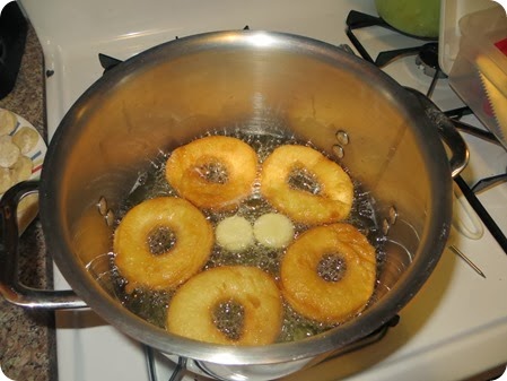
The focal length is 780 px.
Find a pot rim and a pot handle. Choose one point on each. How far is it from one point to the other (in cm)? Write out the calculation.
Pot rim: pixel (273, 349), depth ≈ 47.9 cm
Pot handle: pixel (445, 132), depth ≈ 59.4 cm
Gap in the image plane ≈ 19.6 cm
Depth gap = 59.4 - 47.9 = 11.5 cm
Distance = √(gap in the image plane² + depth gap²) = √(19.6² + 11.5²) = 22.7 cm
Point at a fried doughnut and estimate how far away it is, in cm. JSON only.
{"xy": [227, 291], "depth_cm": 61.2}
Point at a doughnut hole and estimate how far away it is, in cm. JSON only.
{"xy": [234, 234], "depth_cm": 67.3}
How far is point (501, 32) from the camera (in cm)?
70.0
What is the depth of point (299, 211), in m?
0.683
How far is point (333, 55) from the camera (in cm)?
62.9
